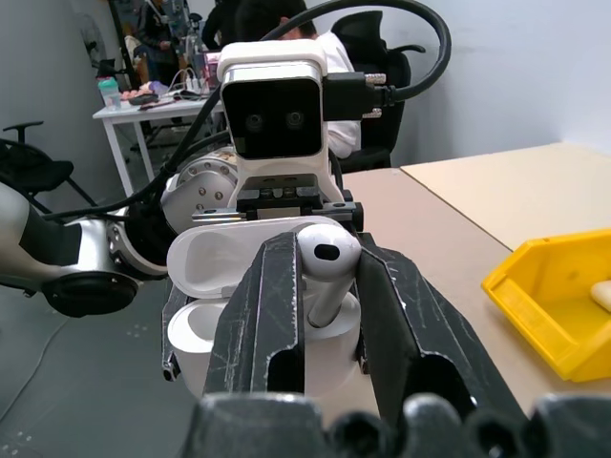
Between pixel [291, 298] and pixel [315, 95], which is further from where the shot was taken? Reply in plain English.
Of the two, pixel [315, 95] and pixel [291, 298], the farther is pixel [315, 95].
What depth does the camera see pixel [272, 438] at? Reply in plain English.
The depth at pixel [272, 438] is 4.6 cm.
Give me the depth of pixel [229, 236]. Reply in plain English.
Measured from the camera, pixel [229, 236] is 13.1 cm away.
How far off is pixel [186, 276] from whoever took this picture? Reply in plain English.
Pixel [186, 276] has a depth from the camera of 12.7 cm.
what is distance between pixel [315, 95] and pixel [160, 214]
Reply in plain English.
The distance from pixel [315, 95] to pixel [160, 214] is 16.7 cm.
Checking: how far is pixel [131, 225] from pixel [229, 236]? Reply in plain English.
The straight-line distance between pixel [131, 225] and pixel [229, 236] is 17.9 cm.
